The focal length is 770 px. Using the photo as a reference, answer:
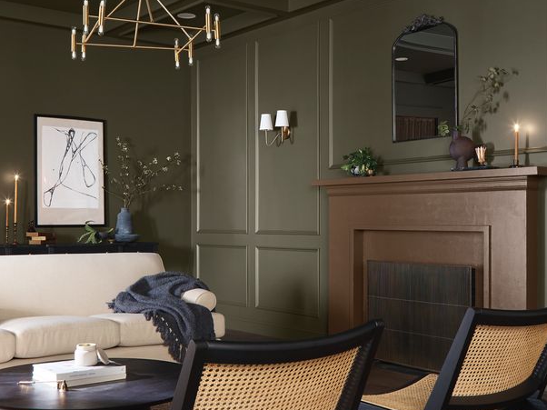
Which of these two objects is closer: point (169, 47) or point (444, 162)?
point (444, 162)

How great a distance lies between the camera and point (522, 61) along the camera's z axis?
492 cm

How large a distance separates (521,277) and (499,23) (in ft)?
5.45

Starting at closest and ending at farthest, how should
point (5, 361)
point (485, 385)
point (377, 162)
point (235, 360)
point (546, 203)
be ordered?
point (235, 360), point (485, 385), point (5, 361), point (546, 203), point (377, 162)

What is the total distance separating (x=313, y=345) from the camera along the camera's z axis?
6.40 ft

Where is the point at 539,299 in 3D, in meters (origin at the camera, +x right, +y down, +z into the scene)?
(1.64, 0.58, 4.85)

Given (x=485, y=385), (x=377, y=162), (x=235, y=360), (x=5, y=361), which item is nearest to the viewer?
(x=235, y=360)

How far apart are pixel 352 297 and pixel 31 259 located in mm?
2382

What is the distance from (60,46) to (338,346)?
5670mm

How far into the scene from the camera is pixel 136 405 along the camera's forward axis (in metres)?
2.86

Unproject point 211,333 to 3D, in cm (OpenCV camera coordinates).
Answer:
(-37, 76, 460)

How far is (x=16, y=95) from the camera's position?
6.70 metres

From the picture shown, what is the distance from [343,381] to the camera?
2.17 metres

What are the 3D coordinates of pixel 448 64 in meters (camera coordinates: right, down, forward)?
(1.22, -0.98, 5.37)

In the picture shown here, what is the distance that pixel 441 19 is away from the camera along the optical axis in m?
5.42

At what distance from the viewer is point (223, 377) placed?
1.85 meters

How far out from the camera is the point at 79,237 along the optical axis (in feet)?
22.7

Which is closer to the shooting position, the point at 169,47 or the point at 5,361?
the point at 5,361

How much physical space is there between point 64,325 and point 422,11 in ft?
10.9

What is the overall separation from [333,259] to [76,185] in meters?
2.53

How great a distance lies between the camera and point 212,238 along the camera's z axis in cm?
757

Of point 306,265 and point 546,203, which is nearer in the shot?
point 546,203

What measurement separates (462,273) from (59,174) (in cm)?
372
